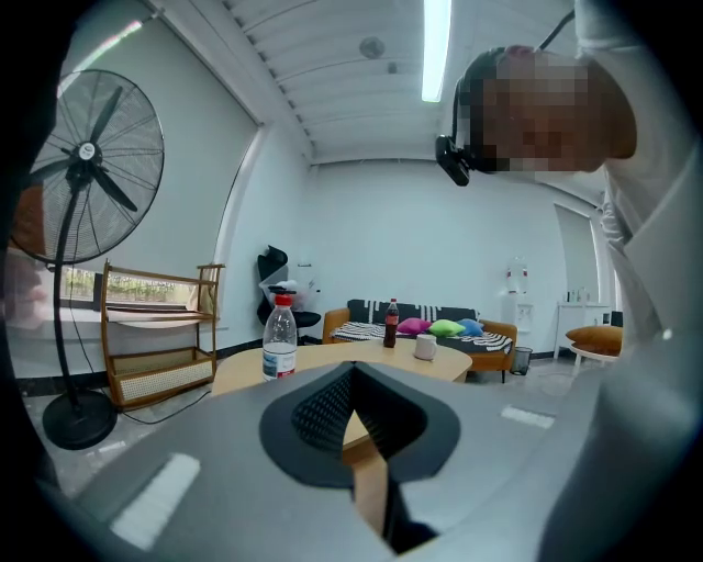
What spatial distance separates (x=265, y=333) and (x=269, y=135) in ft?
7.017

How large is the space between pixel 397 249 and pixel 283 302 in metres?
1.842

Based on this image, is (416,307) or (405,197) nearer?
(416,307)

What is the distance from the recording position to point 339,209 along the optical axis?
2176mm

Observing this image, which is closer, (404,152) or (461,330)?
(461,330)

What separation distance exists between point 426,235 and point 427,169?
3.448 ft

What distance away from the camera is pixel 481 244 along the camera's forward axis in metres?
1.769

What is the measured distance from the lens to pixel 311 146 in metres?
2.099

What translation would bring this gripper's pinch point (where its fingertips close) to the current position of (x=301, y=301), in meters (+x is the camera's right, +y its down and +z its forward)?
(-0.460, 0.142, 1.325)

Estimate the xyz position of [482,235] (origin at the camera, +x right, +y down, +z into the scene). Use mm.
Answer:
(1660, -562, 1777)

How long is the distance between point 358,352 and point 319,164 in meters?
2.726

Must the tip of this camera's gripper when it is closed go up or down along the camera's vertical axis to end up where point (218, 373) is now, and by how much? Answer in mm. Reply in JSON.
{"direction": "down", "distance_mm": 197}

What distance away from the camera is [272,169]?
156.1cm

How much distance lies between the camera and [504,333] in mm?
1132

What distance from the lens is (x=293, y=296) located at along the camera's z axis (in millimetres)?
1375

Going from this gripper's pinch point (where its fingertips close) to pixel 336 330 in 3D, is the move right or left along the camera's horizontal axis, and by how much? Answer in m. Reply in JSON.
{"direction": "left", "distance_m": 0.143}

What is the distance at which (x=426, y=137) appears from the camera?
173.9 centimetres

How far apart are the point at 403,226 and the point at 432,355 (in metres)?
1.707

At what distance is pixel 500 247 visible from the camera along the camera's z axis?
1.712m

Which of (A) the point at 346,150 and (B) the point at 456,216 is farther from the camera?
(A) the point at 346,150

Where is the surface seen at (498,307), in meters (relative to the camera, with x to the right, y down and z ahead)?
(1.766, 0.347, 1.633)

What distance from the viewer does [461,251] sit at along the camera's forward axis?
1812 mm

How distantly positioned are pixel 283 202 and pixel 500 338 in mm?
2682

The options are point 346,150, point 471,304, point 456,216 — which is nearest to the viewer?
point 471,304

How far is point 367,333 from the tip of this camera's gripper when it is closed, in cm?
136.7

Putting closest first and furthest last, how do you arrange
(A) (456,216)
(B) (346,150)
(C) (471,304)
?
1. (C) (471,304)
2. (A) (456,216)
3. (B) (346,150)

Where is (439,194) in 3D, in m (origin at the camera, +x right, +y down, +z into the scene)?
(1.166, -1.133, 1.941)
